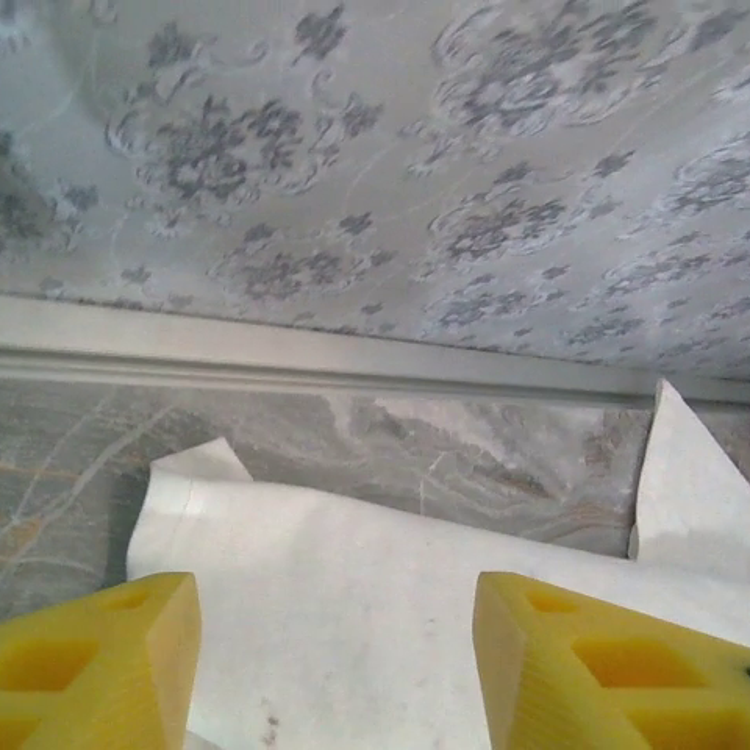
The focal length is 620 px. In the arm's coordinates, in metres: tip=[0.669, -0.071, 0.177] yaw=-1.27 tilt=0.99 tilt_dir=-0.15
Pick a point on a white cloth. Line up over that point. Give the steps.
White cloth: pixel (314, 675)
Spot straight below the gripper: (96, 624)
Error right in the picture ≈ 0.088 m
Error up in the picture ≈ -0.018 m
Picture right, in the arm's axes = (cos(yaw), sin(yaw)) = (cos(-1.27), sin(-1.27)) = (0.296, -0.955)
Picture up, in the arm's axes = (-sin(yaw), cos(yaw)) = (0.955, 0.296)
Move = error right × picture right + error up × picture up = 0.088 × (0.296, -0.955) + (-0.018) × (0.955, 0.296) = (0.009, -0.089) m
Goal = tip + move = (0.669, -0.071) + (0.009, -0.089) = (0.678, -0.160) m
Length of the move = √(0.009² + (-0.089)²) = 0.089 m
Lined up already (within 0.02 m)? 0.089 ≥ 0.02, so no
